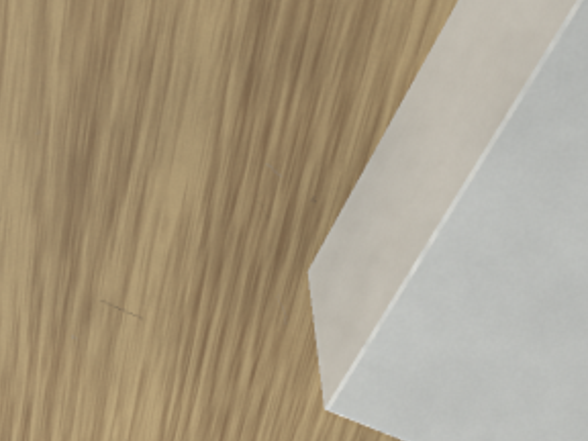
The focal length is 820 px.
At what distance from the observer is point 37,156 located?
0.245 metres

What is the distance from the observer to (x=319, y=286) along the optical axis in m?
0.242

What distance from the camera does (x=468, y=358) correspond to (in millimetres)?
189

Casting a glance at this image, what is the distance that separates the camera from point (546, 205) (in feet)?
0.575

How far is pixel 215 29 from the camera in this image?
233 millimetres

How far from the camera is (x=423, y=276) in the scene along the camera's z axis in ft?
0.593

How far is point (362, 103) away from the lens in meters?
0.243

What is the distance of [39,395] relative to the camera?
0.912 ft
